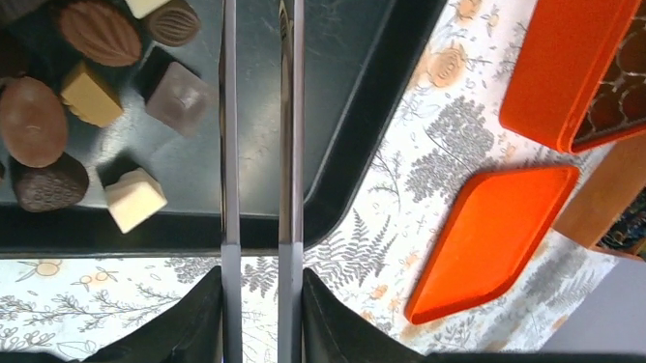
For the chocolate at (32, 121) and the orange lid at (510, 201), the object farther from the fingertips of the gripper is the orange lid.
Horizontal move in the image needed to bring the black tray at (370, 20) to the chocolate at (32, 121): left.
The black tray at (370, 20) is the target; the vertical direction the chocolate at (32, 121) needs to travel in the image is up.
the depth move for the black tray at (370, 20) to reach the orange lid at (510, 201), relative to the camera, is farther
